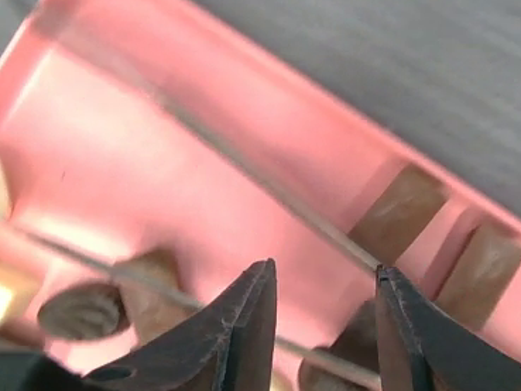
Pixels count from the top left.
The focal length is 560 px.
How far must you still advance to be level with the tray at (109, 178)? about 2.8 inches
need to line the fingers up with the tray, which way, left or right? left
